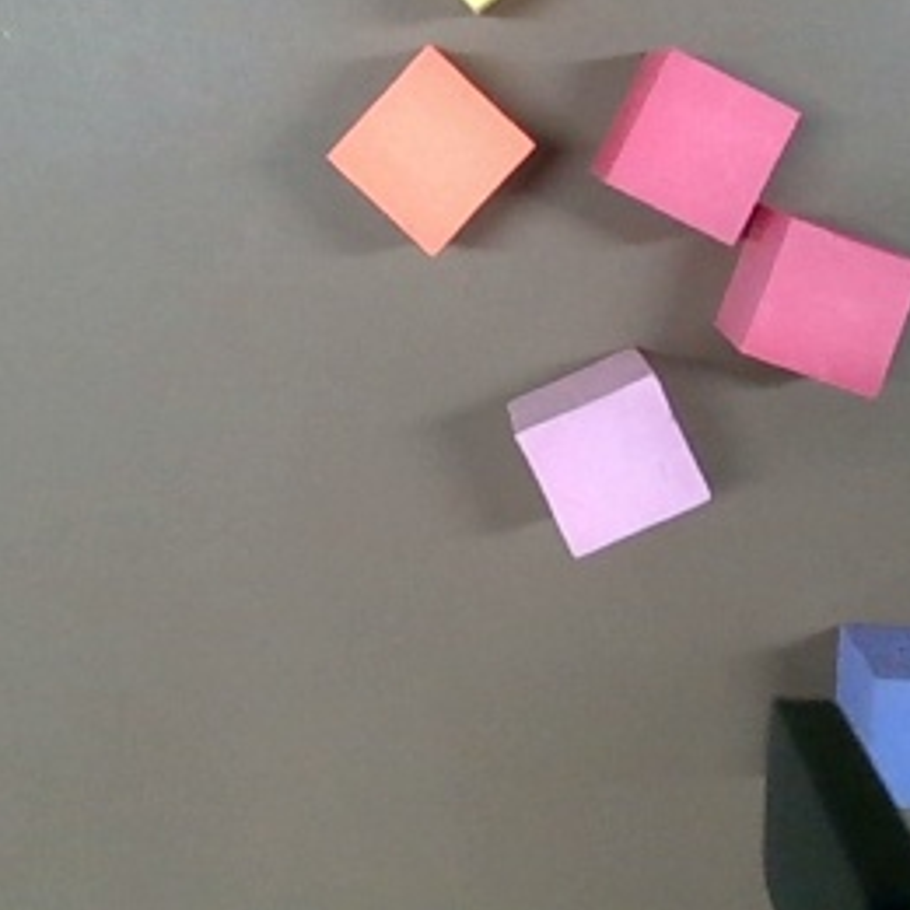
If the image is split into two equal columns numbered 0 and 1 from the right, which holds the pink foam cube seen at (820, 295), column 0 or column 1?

column 0

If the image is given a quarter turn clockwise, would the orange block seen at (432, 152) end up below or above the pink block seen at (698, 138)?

above

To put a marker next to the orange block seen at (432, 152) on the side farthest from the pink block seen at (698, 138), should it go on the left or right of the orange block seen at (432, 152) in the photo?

left

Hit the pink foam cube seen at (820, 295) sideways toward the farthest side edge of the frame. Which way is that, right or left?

left

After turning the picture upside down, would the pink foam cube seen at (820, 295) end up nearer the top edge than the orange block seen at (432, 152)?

yes

